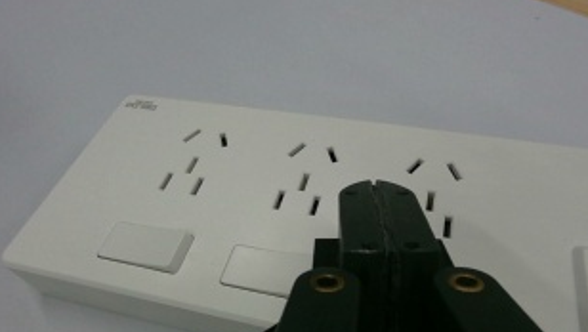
Q1. The spot at pixel (279, 31) closer than 20 cm to the lens?
A1. no

Q2. Give me the range from the camera to the spot at pixel (69, 121). Measure in cm. Use a full sentence.
A2. From where the picture was taken, the spot at pixel (69, 121) is about 22.7 cm away.

Q3. How far back from the lens is the spot at pixel (258, 6)? Measure in cm. Use a full sentence.
A3. The range from the camera to the spot at pixel (258, 6) is 27.8 cm.

Q4. depth from camera for the spot at pixel (350, 84)
Measure in cm. Use a full sentence.
A4. Judging by eye, the spot at pixel (350, 84) is 21.5 cm from the camera.

Q5. How far off is the spot at pixel (365, 153) from whoever took this picture? Measure in cm. Use a full sentence.
A5. The photo places the spot at pixel (365, 153) at a depth of 15.0 cm.

Q6. In this picture, how far from the camera is the spot at pixel (172, 317)? Measure in cm. Use a full sentence.
A6. Looking through the camera, the spot at pixel (172, 317) is about 13.5 cm away.

